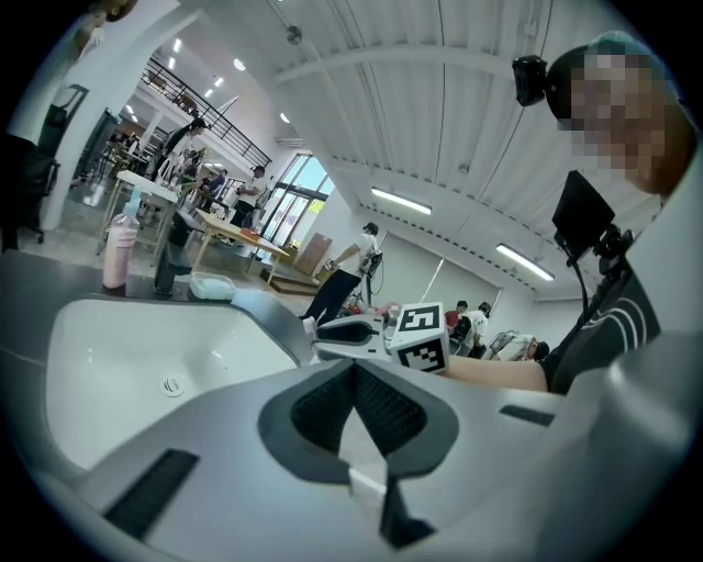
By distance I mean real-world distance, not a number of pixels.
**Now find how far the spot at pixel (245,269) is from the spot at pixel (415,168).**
3.17 meters

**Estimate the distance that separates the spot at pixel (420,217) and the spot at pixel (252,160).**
6.82 meters

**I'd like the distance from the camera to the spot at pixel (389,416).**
0.07 meters

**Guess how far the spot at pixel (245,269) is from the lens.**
2.58 meters

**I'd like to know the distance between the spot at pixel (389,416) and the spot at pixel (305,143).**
3.30 meters

